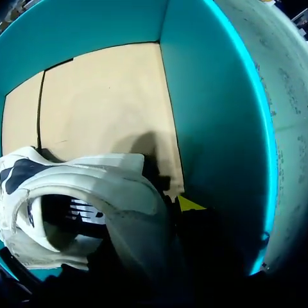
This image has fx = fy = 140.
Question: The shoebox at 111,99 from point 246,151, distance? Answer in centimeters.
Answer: Approximately 16.6 centimetres.

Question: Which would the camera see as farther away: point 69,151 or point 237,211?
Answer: Point 69,151.

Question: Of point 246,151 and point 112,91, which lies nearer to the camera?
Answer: Point 246,151.

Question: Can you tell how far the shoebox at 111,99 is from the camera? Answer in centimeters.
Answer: Approximately 16.5 centimetres.

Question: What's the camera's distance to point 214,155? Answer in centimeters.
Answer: Approximately 8.3 centimetres.

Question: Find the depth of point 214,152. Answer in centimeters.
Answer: Approximately 8.3 centimetres.

